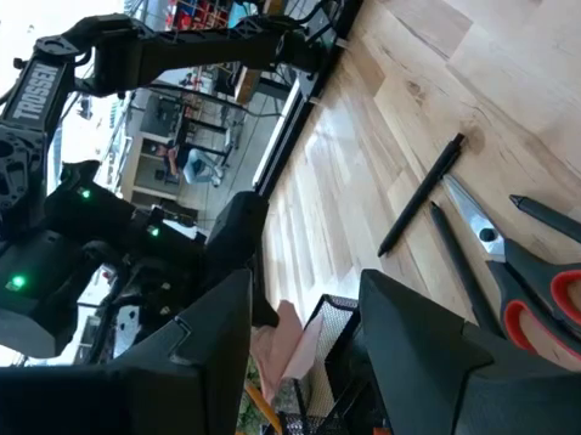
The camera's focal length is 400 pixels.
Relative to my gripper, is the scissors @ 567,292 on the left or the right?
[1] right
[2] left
1

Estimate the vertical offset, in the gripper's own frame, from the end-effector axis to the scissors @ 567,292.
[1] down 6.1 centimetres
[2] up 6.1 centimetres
1

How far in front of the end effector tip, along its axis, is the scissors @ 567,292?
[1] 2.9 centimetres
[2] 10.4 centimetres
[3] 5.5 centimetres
2

